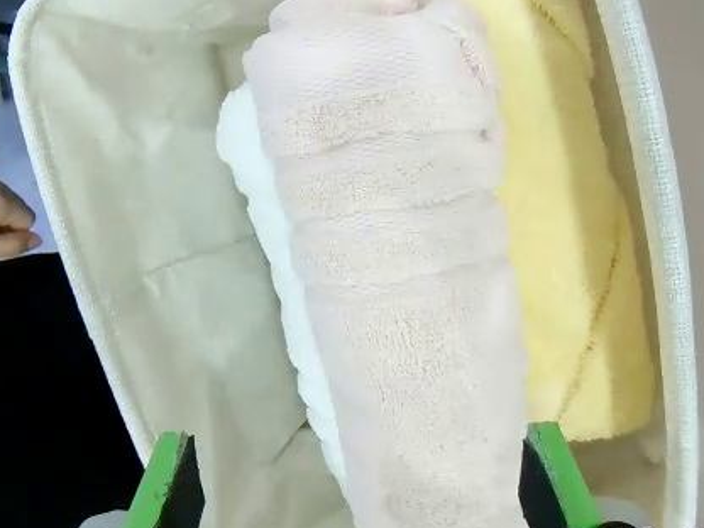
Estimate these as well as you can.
**Question:** Report the point-to-point distance between point (413, 518) and point (454, 347). (in cm)
**Answer:** 6.4

**Question:** how far apart point (217, 354) and point (117, 351)
(in cm)
**Answer:** 6.3

**Question:** need distance point (561, 488) to point (231, 102)
(in cm)
**Answer:** 20.3

**Question:** how much behind point (561, 488) is point (454, 347)
(in cm)
**Answer:** 8.2

**Question:** Give me the depth of point (217, 354). (in cm)
**Answer:** 30.8

